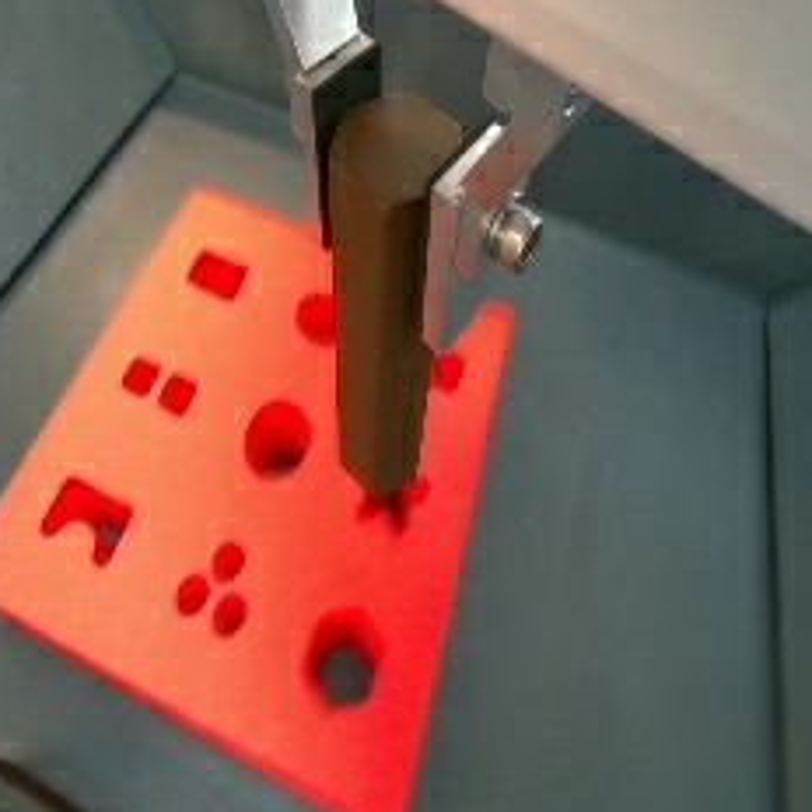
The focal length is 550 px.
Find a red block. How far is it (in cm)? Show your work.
Location: (187, 526)
Edge pixels: (86, 366), (454, 583)
Size in pixels = sqrt((454 - 86)^2 + (583 - 366)^2) = 427 px
True size ≈ 22.6 cm
Depth = focal length * true size / size in pixels = 550 * 22.6 / 427 = 29.1 cm
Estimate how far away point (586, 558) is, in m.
0.33
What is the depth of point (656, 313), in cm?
41.8
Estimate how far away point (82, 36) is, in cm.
45.4
